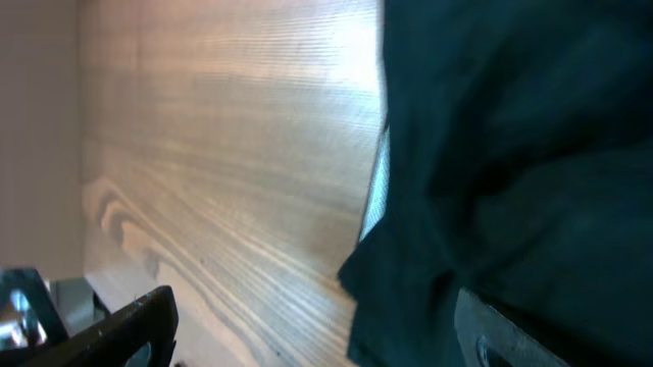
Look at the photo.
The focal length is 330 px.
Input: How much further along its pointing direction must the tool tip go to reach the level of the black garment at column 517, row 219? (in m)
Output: ~0.067 m
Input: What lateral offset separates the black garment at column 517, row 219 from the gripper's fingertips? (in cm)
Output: Right 9.4 cm
